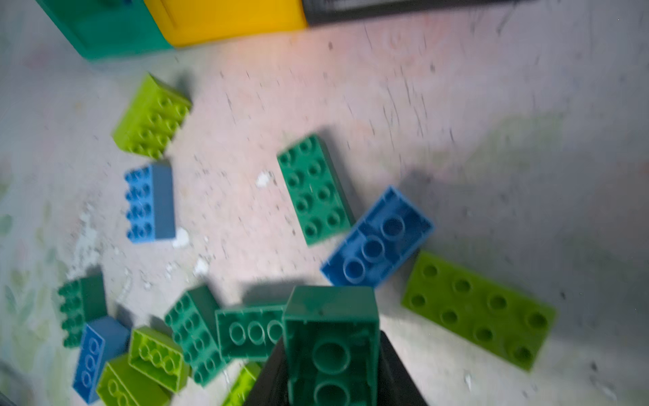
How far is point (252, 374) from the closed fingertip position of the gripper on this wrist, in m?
0.108

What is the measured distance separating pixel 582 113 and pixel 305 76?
168 millimetres

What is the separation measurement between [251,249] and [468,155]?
0.166m

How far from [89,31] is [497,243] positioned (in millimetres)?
361

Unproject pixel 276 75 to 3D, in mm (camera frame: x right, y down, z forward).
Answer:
(-43, -104, 184)

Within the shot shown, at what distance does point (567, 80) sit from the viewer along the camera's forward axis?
0.402 ft

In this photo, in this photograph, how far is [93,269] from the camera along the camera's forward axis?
0.258 m

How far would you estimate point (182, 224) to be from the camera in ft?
0.702

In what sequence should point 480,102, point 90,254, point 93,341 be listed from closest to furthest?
1. point 480,102
2. point 93,341
3. point 90,254

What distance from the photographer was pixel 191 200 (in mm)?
211

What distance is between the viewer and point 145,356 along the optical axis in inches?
8.23

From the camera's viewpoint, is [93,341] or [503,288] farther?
[93,341]

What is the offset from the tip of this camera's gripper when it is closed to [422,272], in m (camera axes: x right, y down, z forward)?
(0.050, -0.021, 0.028)

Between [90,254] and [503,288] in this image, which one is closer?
[503,288]

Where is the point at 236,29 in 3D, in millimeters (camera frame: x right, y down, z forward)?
(-66, -120, 161)

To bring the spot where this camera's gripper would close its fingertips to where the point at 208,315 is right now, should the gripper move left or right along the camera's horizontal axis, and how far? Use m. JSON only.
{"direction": "left", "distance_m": 0.096}

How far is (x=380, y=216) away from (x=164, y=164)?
21.9cm

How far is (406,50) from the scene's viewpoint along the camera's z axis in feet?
0.494

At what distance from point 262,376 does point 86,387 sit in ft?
0.950

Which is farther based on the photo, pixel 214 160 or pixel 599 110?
pixel 214 160

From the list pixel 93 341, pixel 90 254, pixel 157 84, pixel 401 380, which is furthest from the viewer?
pixel 90 254

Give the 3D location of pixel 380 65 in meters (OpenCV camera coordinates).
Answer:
(0.034, -0.094, 0.156)

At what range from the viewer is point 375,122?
156 millimetres

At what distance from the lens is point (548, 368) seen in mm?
121

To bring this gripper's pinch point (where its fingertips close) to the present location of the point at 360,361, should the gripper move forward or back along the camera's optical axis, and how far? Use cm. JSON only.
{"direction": "back", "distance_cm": 2.2}

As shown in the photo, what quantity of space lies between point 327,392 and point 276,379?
0.018m

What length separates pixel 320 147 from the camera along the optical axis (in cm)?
14.9
